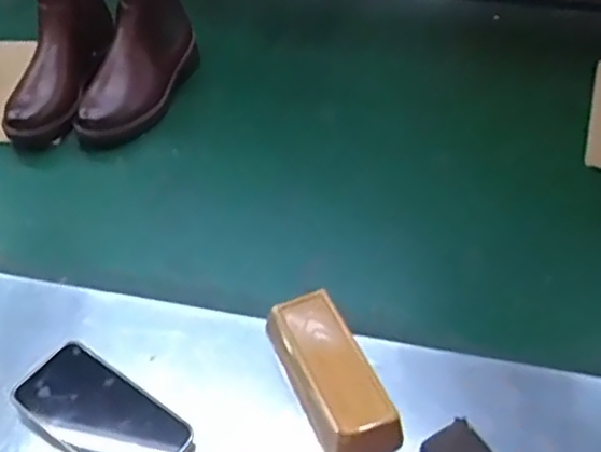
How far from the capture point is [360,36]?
113.7 cm

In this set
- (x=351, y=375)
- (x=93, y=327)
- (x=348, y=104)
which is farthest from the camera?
(x=348, y=104)

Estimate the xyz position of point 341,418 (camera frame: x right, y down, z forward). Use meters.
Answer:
(0.035, 0.161, 0.578)

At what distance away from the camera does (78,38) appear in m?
0.937

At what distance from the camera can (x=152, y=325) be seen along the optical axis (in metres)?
0.690

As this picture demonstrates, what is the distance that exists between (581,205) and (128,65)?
0.604 meters

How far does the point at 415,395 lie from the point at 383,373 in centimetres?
3.4

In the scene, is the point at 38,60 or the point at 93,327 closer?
the point at 93,327

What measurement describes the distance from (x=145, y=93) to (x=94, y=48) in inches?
4.22

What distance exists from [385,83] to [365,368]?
2.206ft

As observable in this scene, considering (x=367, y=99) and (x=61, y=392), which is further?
(x=367, y=99)

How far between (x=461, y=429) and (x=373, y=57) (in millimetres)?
712

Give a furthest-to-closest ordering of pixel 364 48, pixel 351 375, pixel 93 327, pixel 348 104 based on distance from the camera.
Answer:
1. pixel 364 48
2. pixel 348 104
3. pixel 93 327
4. pixel 351 375

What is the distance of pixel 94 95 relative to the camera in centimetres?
88.0

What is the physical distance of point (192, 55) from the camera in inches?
39.73

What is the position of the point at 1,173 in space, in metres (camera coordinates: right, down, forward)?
(-0.409, -0.072, 0.930)

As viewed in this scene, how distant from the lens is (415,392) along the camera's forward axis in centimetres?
63.5

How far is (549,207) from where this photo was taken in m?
0.898

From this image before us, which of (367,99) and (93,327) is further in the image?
(367,99)

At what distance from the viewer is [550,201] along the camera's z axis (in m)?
0.890

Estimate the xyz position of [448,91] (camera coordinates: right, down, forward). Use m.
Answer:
(0.242, -0.220, 1.153)

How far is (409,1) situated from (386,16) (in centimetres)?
4.3

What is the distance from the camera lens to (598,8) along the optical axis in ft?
3.483
